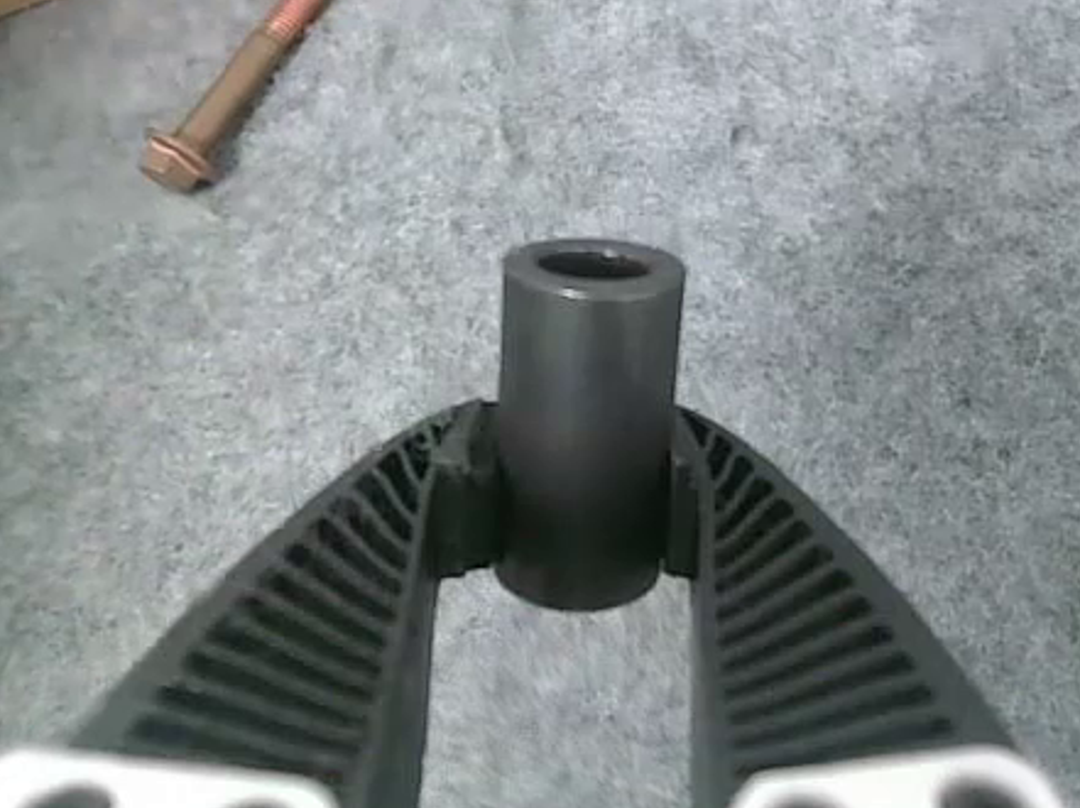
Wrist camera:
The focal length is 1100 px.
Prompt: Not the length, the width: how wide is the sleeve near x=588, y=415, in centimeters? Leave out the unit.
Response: 2.0

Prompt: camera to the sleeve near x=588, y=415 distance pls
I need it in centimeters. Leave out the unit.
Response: 11.7

